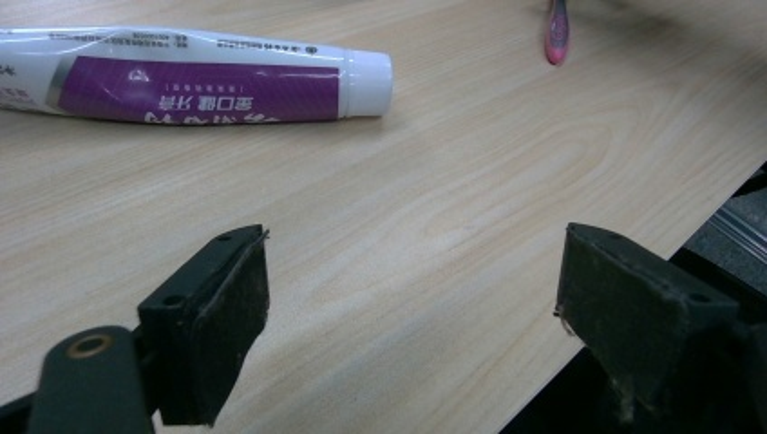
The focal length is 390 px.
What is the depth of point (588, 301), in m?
0.083
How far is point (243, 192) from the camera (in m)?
0.153
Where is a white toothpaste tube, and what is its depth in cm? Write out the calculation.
Pixel: (131, 75)
Edge pixels: (196, 31), (196, 123)
Size in the image = 123 - 31 = 92 px
True size: about 3.6 cm
Distance = focal length * true size / size in the image = 390 * 3.6 / 92 = 15.3 cm
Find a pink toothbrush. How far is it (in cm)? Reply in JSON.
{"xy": [558, 35], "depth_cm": 24.5}
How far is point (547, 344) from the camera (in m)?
0.136
